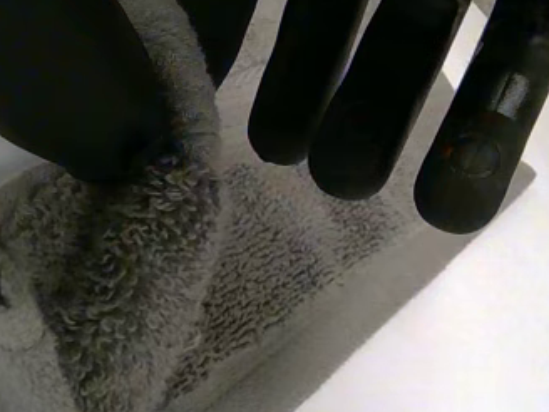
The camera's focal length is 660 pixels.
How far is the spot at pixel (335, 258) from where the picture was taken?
I'd say 22.7 centimeters.

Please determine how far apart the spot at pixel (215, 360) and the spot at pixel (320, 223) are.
It comes to 7.6 centimeters.

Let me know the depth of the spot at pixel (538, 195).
Roughly 40.8 centimeters.

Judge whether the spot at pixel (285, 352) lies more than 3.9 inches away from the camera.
Yes.

